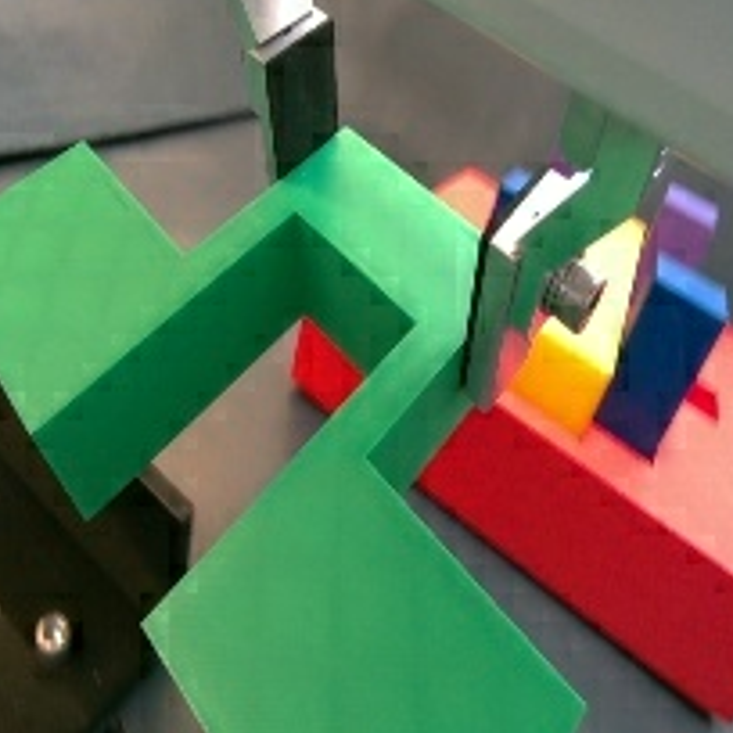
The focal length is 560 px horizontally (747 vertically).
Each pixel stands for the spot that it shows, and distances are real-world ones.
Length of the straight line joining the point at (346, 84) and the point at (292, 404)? 14.5in
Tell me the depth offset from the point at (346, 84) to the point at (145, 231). -17.3in
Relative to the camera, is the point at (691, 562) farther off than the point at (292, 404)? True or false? false
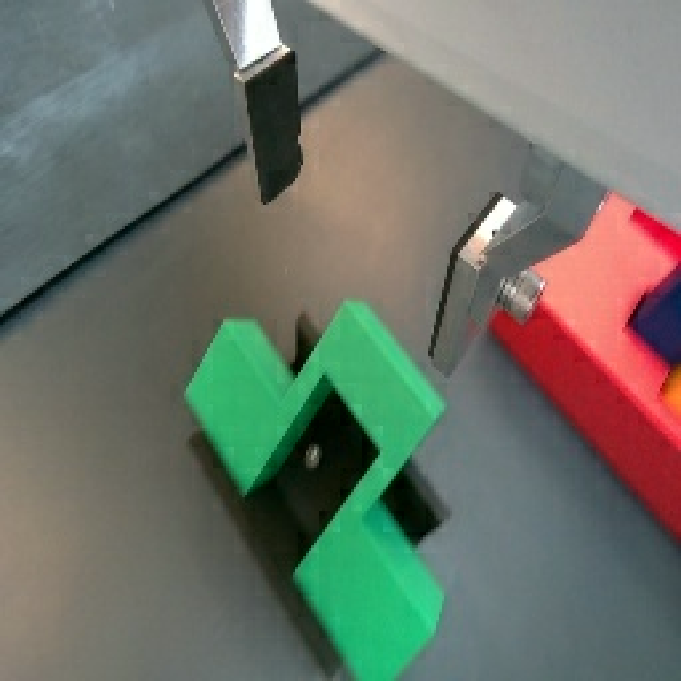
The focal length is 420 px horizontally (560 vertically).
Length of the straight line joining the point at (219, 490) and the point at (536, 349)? 8.6in
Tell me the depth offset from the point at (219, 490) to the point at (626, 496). 2.2in
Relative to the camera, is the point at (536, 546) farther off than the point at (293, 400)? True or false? true
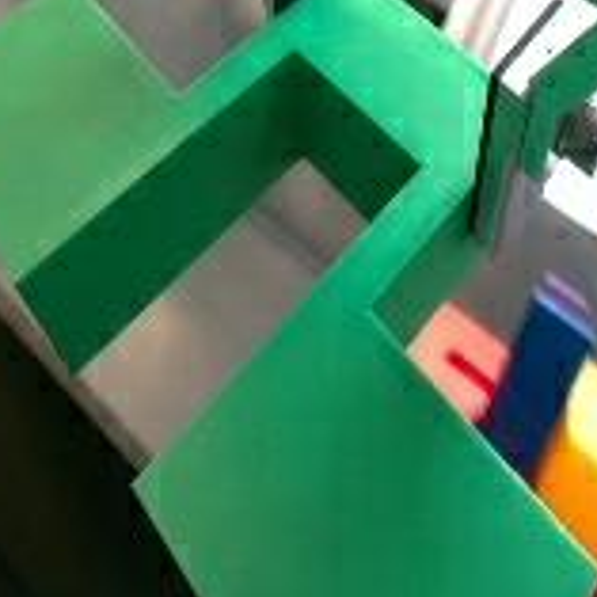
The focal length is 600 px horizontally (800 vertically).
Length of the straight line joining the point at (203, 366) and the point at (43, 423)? 6.3in
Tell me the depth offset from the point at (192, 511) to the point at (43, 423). 2.4in
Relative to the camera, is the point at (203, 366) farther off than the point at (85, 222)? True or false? true
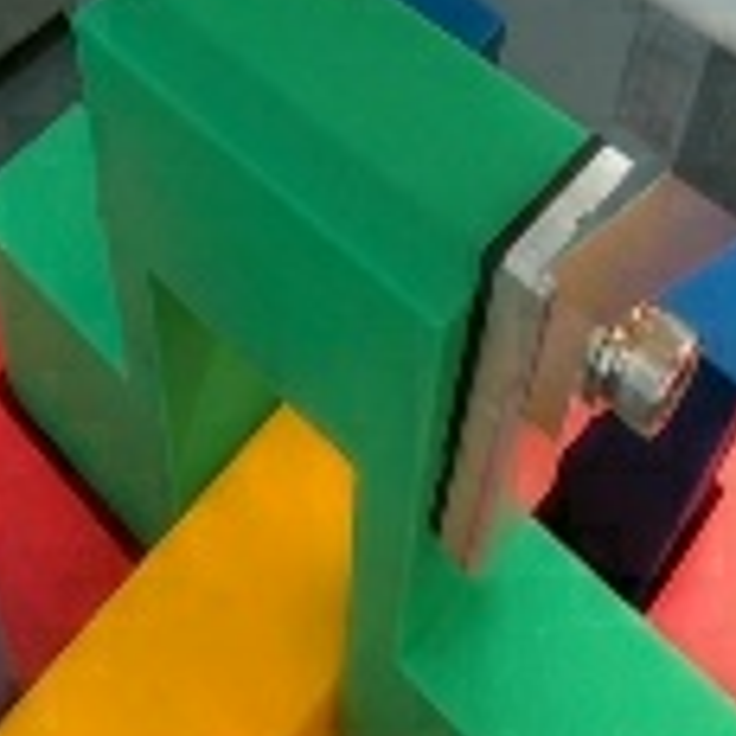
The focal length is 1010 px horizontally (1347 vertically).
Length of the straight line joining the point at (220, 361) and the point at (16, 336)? 2.3in
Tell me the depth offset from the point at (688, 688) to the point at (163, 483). 1.3in
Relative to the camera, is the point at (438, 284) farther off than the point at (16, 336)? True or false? false
